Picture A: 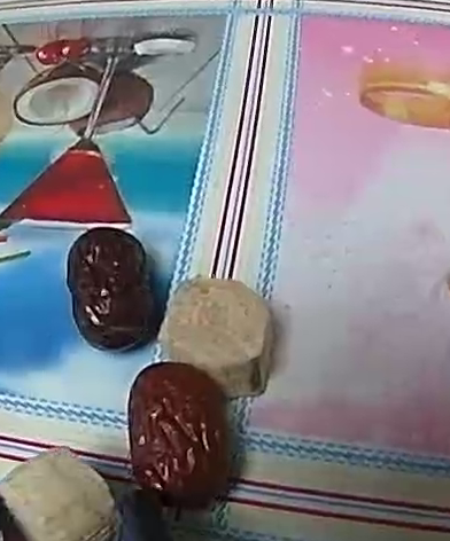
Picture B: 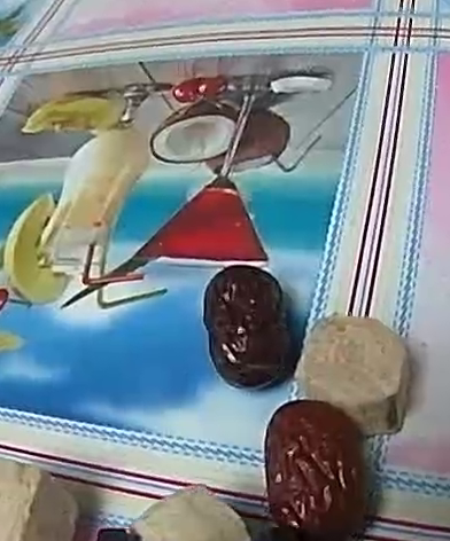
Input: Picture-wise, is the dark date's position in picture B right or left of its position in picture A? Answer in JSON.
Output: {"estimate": "right"}
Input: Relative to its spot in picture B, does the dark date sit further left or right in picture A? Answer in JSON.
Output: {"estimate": "left"}
